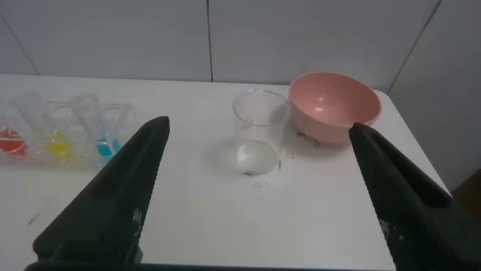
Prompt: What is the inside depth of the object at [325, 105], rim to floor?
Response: 0.059 m

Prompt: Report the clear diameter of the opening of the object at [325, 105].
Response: 0.142 m

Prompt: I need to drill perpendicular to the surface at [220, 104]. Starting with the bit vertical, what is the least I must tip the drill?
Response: 0°

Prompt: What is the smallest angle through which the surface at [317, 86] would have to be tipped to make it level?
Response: 62°

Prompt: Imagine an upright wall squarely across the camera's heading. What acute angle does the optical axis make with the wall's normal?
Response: 45°

